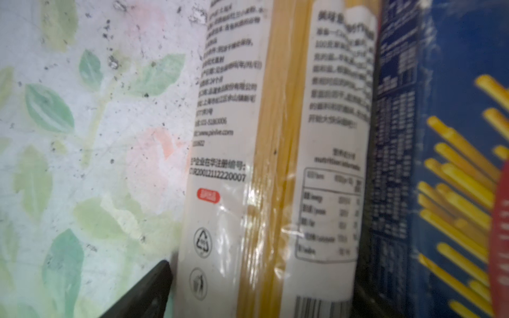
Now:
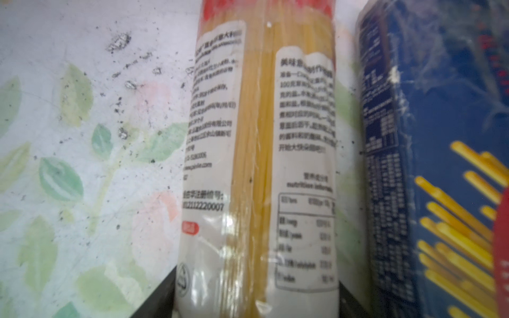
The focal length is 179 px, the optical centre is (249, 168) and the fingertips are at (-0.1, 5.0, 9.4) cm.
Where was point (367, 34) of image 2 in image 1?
out of view
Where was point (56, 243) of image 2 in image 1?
[50, 173]
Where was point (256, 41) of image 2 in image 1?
out of view
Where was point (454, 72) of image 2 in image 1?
out of view
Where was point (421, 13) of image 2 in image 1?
out of view
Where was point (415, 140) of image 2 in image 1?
[436, 76]
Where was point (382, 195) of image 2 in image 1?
[389, 138]
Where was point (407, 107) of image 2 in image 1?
[434, 37]
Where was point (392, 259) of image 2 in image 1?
[389, 201]
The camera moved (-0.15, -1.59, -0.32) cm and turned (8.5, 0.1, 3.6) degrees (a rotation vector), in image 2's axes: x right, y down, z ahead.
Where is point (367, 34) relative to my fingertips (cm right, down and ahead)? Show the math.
Same point in image 1: out of view, so can't triangulate
Depth ≈ 10.3 cm
Right of the camera ≈ 6.8 cm
Down from the camera ≈ -7.2 cm
Offset = (right, down, depth) − fingertips = (6.8, -7.2, 10.3) − (-0.1, 5.0, 9.4) = (6.9, -12.2, 0.9) cm
Between the fingers? no
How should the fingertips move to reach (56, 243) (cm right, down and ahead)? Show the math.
Same point in image 1: (50, 173)
Lens distortion: small, but non-square pixels can throw off triangulation
Depth ≈ 10.3 cm
Right of the camera ≈ -11.2 cm
Down from the camera ≈ 4.0 cm
Offset = (right, down, depth) − fingertips = (-11.2, 4.0, 10.3) − (-0.1, 5.0, 9.4) = (-11.1, -1.0, 0.9) cm
Between the fingers? no
